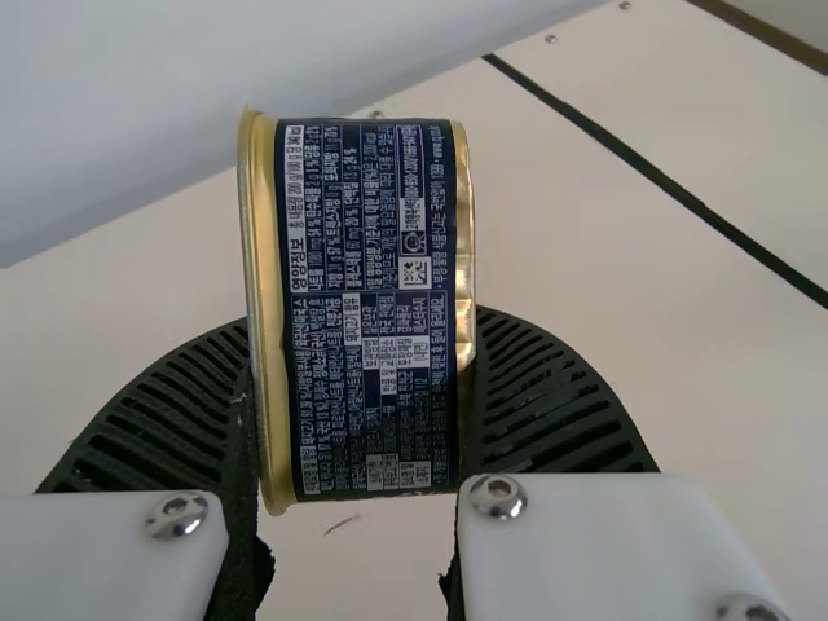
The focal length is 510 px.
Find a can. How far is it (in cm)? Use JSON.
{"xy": [357, 207], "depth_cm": 10.1}
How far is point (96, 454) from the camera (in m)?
0.081
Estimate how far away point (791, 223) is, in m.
0.439
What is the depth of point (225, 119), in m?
0.470
